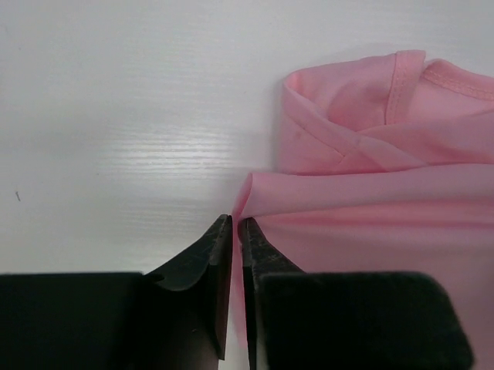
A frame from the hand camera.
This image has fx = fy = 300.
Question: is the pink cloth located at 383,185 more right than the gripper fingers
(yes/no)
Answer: Yes.

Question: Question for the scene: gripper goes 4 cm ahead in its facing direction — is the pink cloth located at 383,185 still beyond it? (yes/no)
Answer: No.

